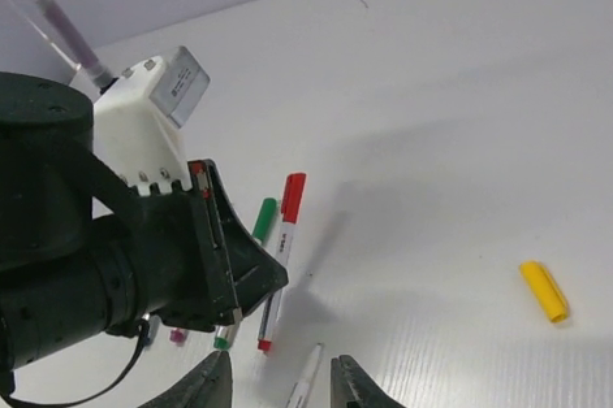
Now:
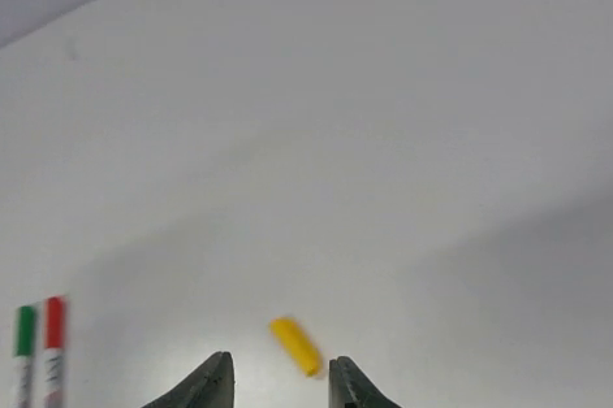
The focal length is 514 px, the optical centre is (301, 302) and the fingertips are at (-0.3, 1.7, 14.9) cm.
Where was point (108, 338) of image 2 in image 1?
[344, 230]
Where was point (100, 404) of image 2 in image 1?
[323, 304]
